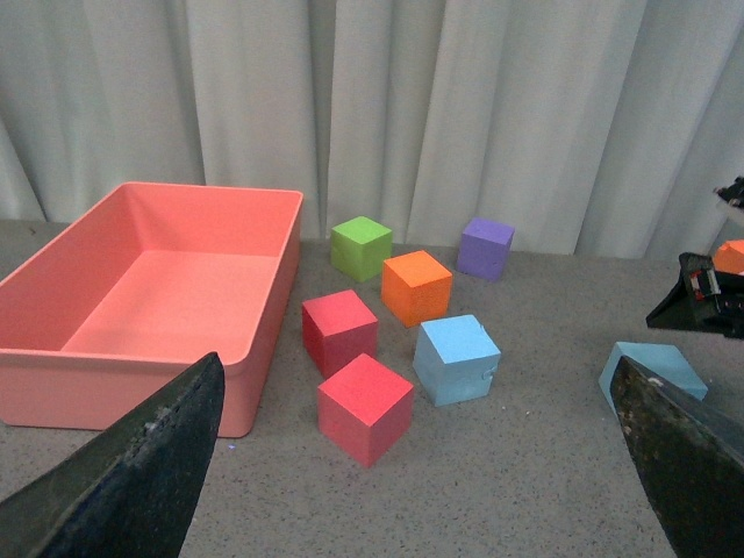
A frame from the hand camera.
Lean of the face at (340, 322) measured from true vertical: 89 degrees
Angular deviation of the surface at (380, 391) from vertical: 89 degrees
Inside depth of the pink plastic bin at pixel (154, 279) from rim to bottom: 3.9 inches
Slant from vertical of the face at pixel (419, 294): 1 degree
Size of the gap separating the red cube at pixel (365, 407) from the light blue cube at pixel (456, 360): 1.5 inches
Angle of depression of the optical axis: 32 degrees
